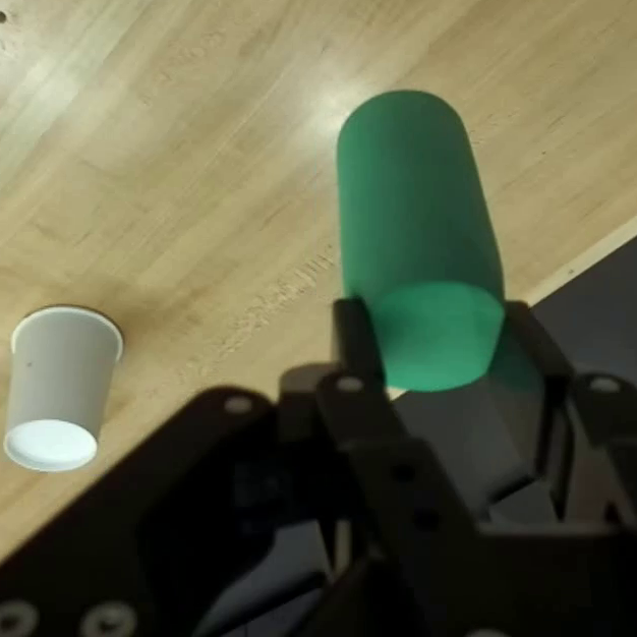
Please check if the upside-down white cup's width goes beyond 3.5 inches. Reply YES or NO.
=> NO
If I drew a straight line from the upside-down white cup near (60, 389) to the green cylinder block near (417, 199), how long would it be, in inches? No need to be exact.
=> 15
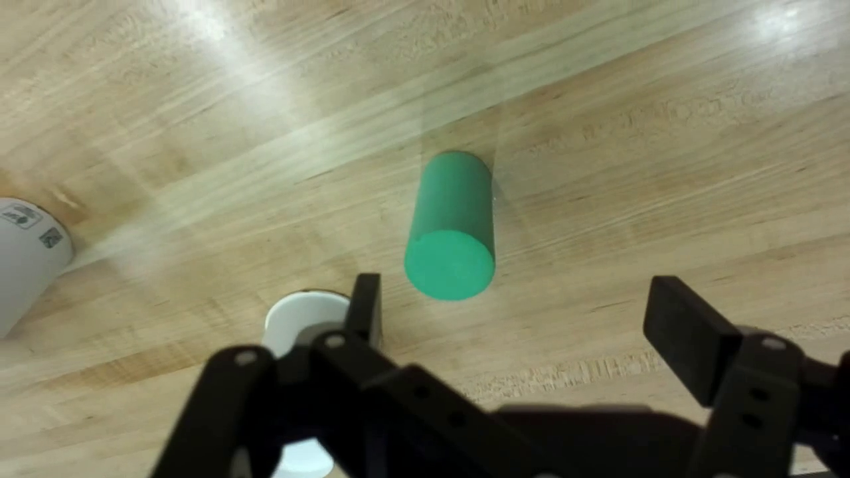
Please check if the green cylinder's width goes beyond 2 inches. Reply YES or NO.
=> NO
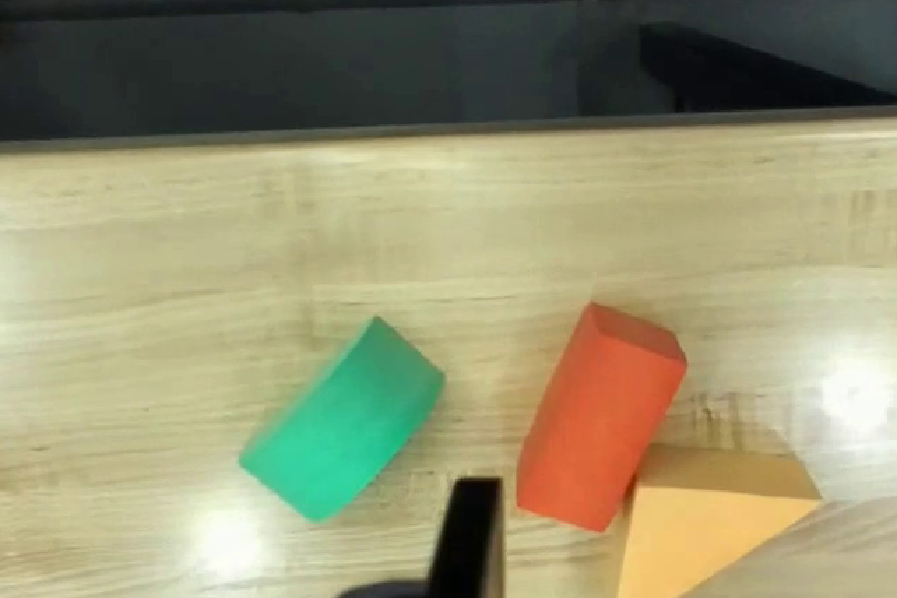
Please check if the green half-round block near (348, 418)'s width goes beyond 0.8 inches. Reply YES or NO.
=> YES
